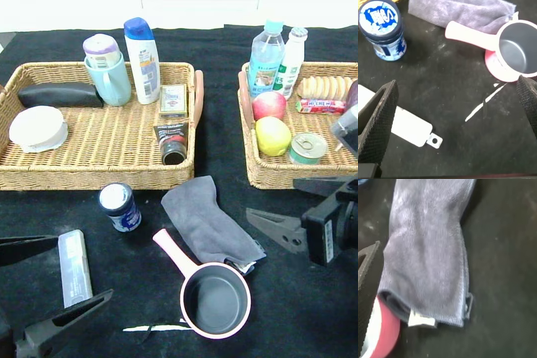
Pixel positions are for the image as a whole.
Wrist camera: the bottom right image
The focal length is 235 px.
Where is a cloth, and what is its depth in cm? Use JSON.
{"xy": [431, 240], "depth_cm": 23.4}
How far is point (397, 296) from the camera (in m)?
0.219
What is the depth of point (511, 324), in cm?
22.5
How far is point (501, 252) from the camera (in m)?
0.244
